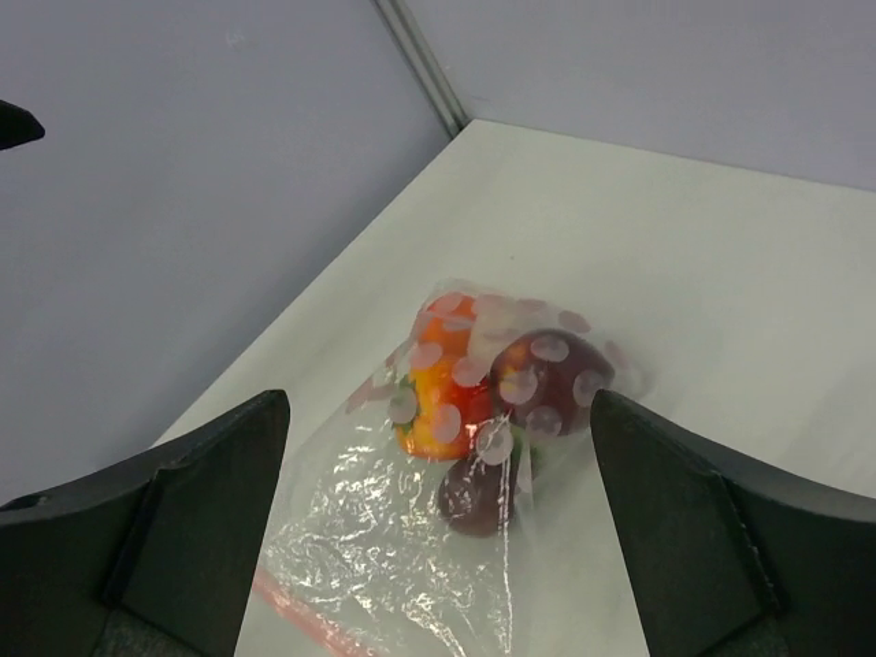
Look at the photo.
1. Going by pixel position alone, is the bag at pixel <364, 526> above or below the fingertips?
In the photo, the bag at pixel <364, 526> is below the fingertips.
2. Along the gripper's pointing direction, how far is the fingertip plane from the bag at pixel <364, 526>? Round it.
The fingertips would come level with the bag at pixel <364, 526> after a forward move of 10 cm.
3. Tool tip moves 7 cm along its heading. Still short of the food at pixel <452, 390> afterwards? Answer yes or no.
yes
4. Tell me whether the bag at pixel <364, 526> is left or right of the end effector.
Compared with the jaws, the bag at pixel <364, 526> is off to the left.
